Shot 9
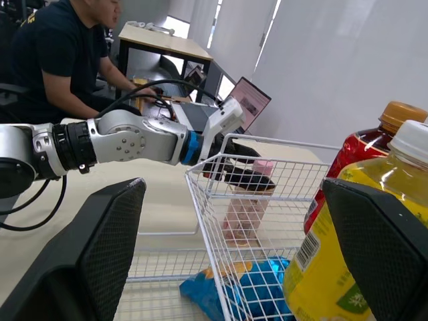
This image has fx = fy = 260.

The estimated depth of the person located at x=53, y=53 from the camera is 35 in.
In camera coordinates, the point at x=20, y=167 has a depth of 10 in.
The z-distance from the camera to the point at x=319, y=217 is 7 in.
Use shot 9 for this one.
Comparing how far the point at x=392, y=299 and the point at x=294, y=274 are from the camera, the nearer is the point at x=392, y=299.
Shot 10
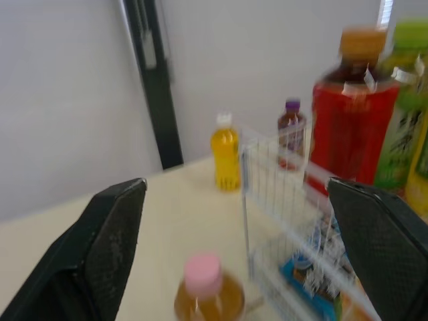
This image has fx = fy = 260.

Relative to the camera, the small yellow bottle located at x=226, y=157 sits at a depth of 20 in.
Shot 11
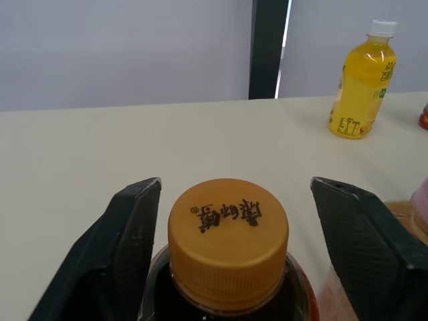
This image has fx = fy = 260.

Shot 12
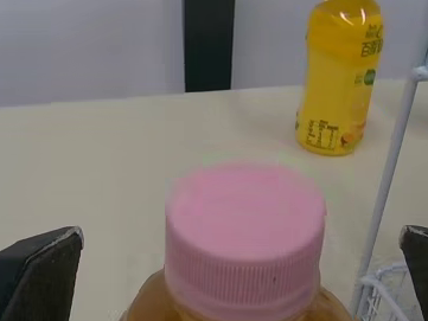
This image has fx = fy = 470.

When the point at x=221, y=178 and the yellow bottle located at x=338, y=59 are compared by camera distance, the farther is the yellow bottle located at x=338, y=59.
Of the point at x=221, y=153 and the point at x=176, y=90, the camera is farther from the point at x=176, y=90.
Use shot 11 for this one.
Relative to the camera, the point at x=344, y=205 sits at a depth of 3 in.
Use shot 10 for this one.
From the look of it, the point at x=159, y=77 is 27 in from the camera.
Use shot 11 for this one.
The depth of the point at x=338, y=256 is 3 in.
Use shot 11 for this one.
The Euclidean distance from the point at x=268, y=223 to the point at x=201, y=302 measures 1 in.
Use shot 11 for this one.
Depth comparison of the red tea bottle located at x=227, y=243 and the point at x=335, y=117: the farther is the point at x=335, y=117.
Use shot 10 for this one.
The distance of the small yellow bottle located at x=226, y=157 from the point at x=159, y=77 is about 13 in.
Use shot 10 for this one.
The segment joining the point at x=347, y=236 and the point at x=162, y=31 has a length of 26 in.
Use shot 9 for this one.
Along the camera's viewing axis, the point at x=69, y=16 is 36 in out.
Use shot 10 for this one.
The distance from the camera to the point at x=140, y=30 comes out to 24 in.
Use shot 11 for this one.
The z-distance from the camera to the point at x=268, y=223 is 3 in.
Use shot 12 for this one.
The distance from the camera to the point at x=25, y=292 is 3 in.
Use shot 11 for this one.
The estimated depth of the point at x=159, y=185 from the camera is 4 in.
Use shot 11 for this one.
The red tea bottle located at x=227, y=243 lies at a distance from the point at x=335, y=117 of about 15 in.
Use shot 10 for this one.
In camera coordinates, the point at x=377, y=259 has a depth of 3 in.
